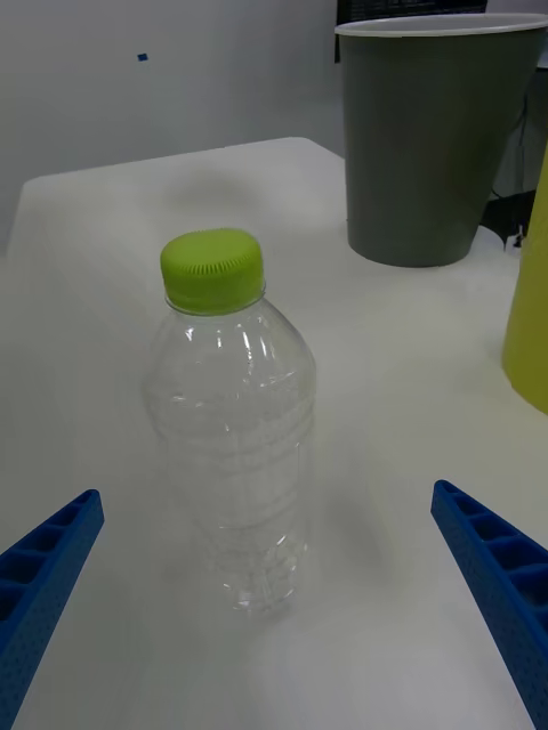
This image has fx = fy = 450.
**i need the depth for pixel column 335, row 71
A rough figure will do. Tell me briefly.**
About 177 centimeters from the camera.

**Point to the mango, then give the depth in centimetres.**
This image doesn't seem to have a mango in it.

**Locate a plastic bottle with one point.**
column 234, row 434

**Is the distance from the camera to pixel column 171, row 629 greater than the distance to pixel column 306, row 278?**
No

